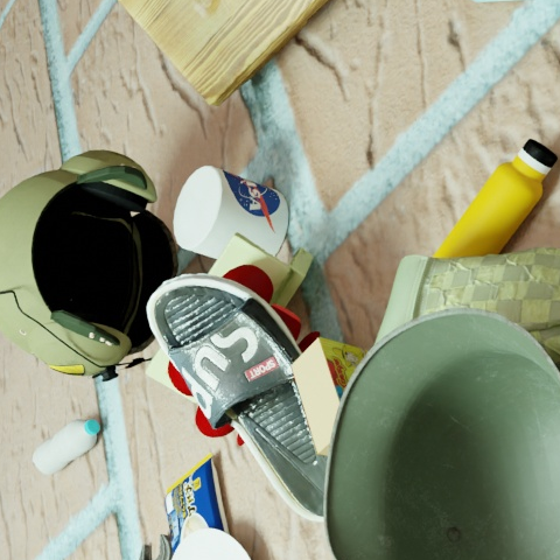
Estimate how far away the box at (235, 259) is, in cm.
110.6
